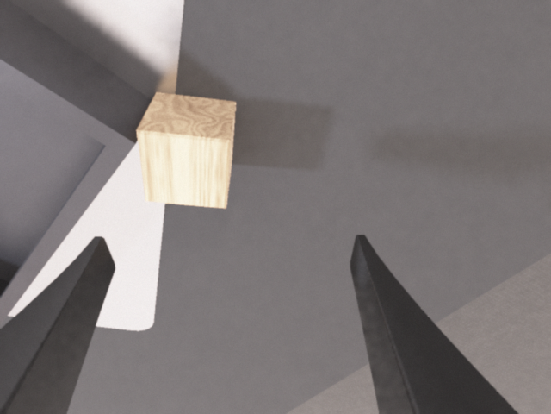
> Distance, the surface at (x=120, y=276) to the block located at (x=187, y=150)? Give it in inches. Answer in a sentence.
A string stretched from the surface at (x=120, y=276) to the block located at (x=187, y=150) would measure 5.2 inches.
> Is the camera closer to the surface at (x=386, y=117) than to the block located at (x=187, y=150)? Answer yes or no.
no
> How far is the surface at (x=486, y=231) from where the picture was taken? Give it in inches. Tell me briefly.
The depth at the surface at (x=486, y=231) is 8.3 inches.
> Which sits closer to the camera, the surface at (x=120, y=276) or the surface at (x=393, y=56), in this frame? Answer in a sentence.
Measured from the camera, the closer of the surface at (x=120, y=276) and the surface at (x=393, y=56) is the surface at (x=393, y=56).
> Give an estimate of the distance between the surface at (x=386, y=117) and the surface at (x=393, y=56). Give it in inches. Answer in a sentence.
The estimated distance from the surface at (x=393, y=56) to the surface at (x=386, y=117) is 1.0 inches.
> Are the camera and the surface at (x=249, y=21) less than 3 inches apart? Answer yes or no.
no
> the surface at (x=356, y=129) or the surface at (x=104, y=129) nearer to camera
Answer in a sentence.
For the surface at (x=356, y=129) versus the surface at (x=104, y=129), closer to the camera is the surface at (x=104, y=129).
